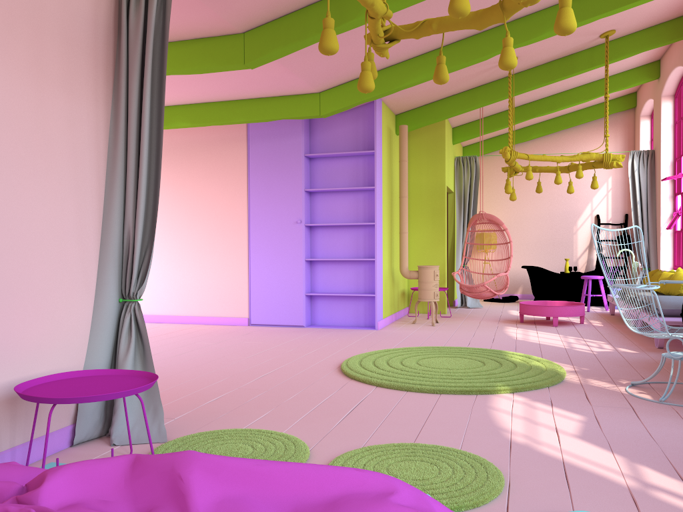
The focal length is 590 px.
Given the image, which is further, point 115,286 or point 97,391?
point 115,286

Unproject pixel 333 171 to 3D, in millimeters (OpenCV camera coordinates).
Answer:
(-105, -1259, 8105)

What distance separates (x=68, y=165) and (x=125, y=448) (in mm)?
1535

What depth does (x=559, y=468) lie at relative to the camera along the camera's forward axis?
9.21 feet

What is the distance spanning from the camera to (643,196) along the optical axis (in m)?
9.95

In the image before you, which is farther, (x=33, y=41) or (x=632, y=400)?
(x=632, y=400)

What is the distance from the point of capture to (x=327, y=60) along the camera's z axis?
6181 millimetres

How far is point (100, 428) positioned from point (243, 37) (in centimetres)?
345

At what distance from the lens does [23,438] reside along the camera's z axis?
113 inches

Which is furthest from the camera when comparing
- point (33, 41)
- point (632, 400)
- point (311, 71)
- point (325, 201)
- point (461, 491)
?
point (325, 201)

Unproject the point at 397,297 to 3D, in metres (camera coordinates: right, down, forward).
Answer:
(0.84, 0.52, 8.97)

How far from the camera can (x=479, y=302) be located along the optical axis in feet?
38.8

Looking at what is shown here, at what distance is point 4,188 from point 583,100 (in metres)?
9.46

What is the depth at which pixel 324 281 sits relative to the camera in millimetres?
8181

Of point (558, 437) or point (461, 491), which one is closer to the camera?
point (461, 491)

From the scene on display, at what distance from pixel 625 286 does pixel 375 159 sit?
421cm

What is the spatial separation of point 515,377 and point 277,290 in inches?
166

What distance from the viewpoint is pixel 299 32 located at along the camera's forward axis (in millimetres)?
4968

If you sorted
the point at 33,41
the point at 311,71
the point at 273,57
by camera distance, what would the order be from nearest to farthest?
the point at 33,41 → the point at 273,57 → the point at 311,71

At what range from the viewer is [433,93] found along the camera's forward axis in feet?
27.2

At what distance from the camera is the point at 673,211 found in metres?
9.56

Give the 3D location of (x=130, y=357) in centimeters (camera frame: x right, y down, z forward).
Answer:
(-120, 54, 336)

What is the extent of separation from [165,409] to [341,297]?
440 centimetres
